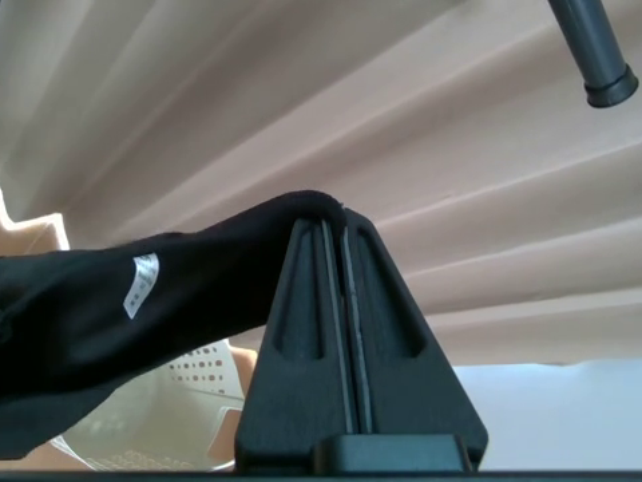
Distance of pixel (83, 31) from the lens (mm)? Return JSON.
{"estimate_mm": 596}
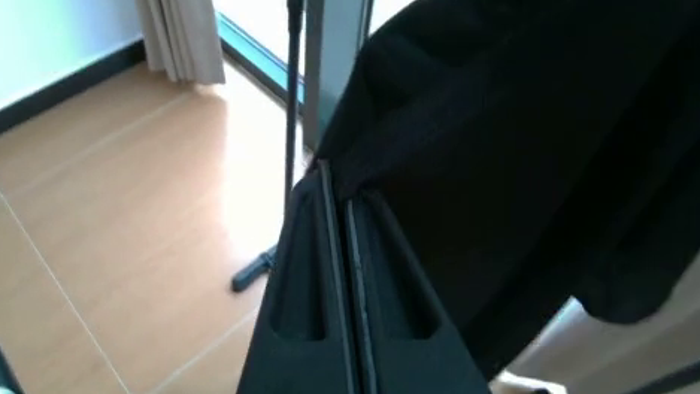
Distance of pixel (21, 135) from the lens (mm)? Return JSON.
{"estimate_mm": 1533}
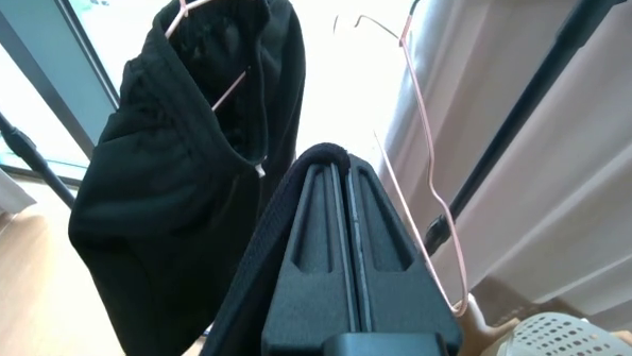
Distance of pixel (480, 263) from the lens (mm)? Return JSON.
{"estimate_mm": 897}
